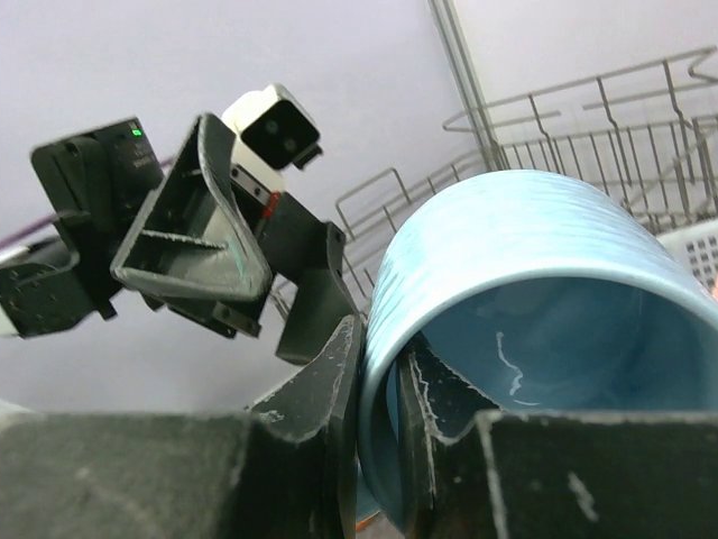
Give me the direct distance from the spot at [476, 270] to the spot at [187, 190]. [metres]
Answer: 0.202 meters.
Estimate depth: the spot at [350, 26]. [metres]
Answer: 0.807 meters.
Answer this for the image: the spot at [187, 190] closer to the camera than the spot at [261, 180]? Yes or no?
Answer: Yes.
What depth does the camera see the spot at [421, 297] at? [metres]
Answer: 0.107 meters.
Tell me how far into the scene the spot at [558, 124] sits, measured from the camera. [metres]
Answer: 0.768 meters.
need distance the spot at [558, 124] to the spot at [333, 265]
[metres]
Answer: 0.601 meters.
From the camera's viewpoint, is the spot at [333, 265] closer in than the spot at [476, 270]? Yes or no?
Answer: No.
